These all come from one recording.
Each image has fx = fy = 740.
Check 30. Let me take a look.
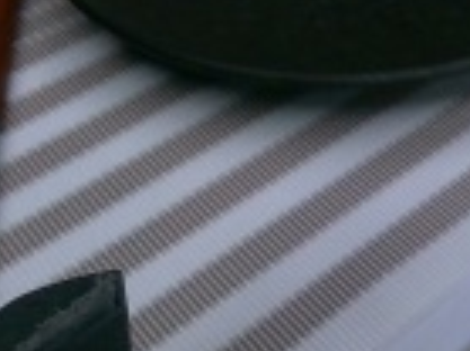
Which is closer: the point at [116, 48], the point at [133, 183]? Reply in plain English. That would be the point at [133, 183].
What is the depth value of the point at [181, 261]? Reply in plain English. The point at [181, 261] sits about 0.200 m away.
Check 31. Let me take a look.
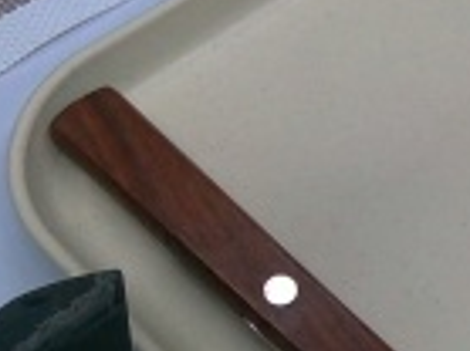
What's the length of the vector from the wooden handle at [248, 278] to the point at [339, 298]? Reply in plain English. Somewhere around 0.019 m.
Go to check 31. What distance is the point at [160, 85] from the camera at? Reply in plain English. Roughly 0.180 m from the viewpoint.
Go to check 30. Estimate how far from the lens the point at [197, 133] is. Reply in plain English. The depth is 0.230 m.
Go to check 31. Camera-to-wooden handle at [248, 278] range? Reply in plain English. I'd estimate 0.140 m.
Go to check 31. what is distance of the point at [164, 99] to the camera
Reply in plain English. About 0.178 m.
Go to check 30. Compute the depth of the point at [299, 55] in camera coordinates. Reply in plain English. Close to 0.217 m.
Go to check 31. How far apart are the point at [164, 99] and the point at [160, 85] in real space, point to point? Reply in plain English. Around 0.004 m.
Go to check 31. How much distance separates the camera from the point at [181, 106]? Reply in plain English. Roughly 0.177 m from the viewpoint.
